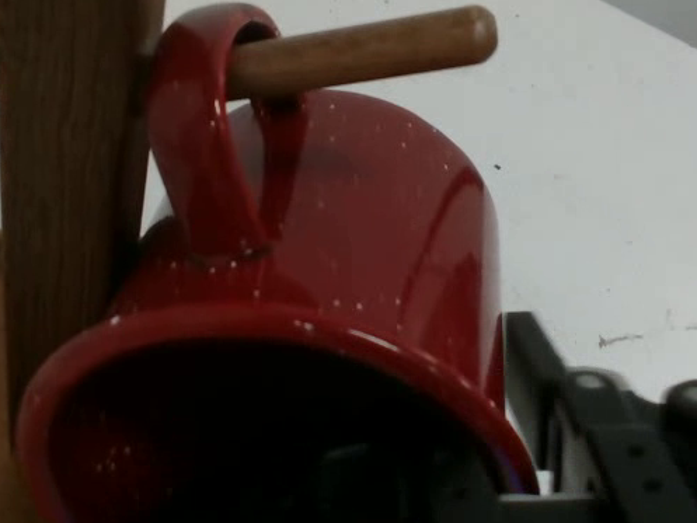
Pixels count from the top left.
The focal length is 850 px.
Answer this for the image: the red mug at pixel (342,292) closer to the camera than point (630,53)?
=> yes
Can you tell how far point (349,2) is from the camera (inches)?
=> 18.1
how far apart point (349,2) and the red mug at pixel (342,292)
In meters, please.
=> 0.346
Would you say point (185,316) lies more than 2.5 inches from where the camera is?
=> yes
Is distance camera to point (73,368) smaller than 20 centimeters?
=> yes
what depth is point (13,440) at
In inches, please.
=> 8.7
